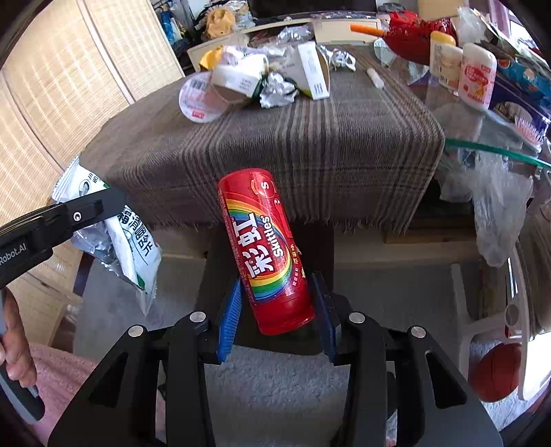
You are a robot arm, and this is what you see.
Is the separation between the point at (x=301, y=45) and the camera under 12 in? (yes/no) yes
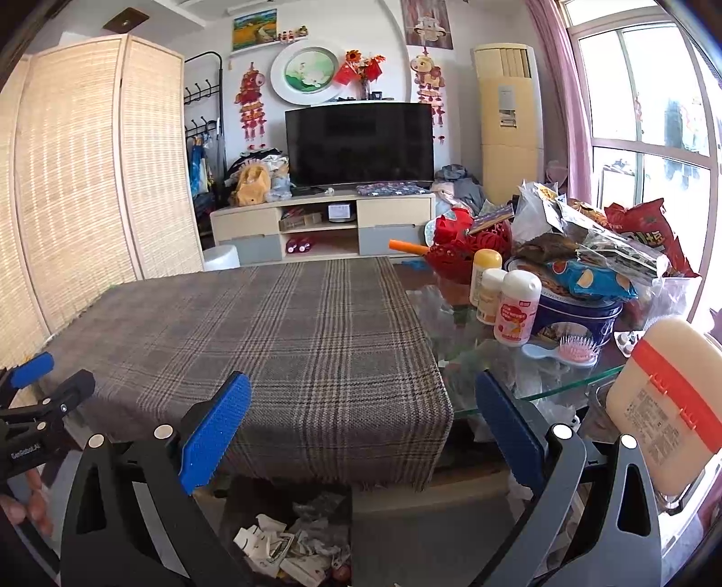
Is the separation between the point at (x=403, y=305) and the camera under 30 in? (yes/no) yes
